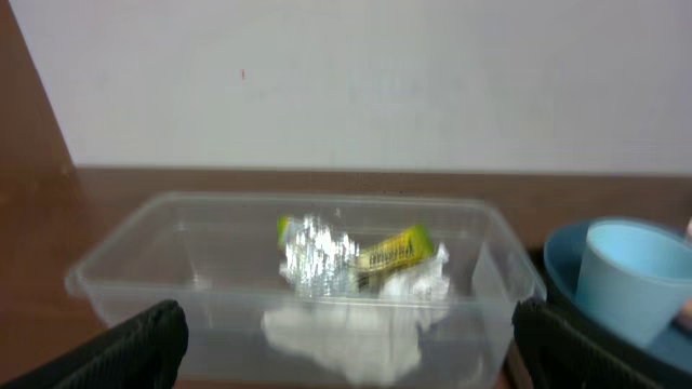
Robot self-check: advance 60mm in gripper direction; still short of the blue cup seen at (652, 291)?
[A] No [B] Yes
B
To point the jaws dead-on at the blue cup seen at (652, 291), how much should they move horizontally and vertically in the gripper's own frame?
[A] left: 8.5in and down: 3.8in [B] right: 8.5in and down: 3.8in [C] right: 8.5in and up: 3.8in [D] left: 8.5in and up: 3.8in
B
